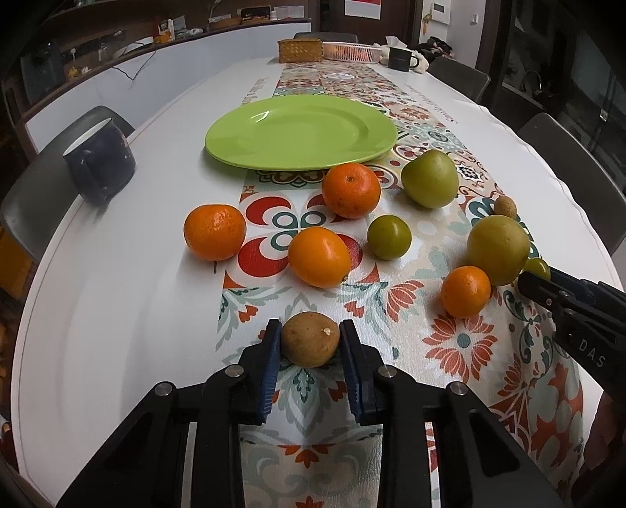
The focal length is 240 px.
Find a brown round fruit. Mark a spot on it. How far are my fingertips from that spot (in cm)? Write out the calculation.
Where the fingertips would meet: pixel (309, 328), depth ≈ 13.1 cm
Brown round fruit: pixel (309, 341), depth ≈ 9.4 cm
Forward = object depth - fingertip depth = 9.4 - 13.1 = -3.7 cm
Right of the fingertips ≈ 0.0 cm
Down from the fingertips ≈ -0.4 cm
Straight-line distance = √(forward² + right² + down²) = √((-3.7)² + 0.0² + (-0.4)²) = 3.7 cm
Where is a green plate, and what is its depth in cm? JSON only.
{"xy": [292, 133], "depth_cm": 25.1}
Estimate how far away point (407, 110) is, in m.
0.33
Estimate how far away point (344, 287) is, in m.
0.15
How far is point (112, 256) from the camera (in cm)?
16.2
